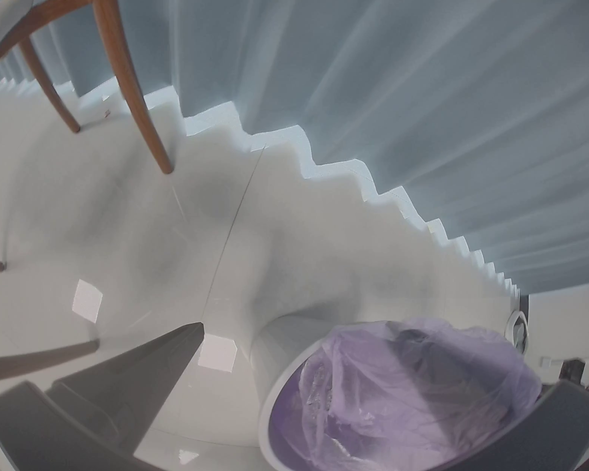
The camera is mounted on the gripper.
Pixel (410, 292) or pixel (168, 279), which one's closer?
[a] pixel (410, 292) [b] pixel (168, 279)
Answer: [b] pixel (168, 279)
Which one is more in the foreground, pixel (120, 315) or pixel (436, 203)?
[a] pixel (120, 315) [b] pixel (436, 203)
Answer: [a] pixel (120, 315)
How far is pixel (195, 196) from where the picture was taken?
[a] 18.8 cm [b] 39.6 cm
Answer: [b] 39.6 cm
How far away from the viewer does pixel (257, 278) sit?
[a] 27.1 cm [b] 93.1 cm [c] 61.7 cm [d] 40.9 cm
Answer: [d] 40.9 cm
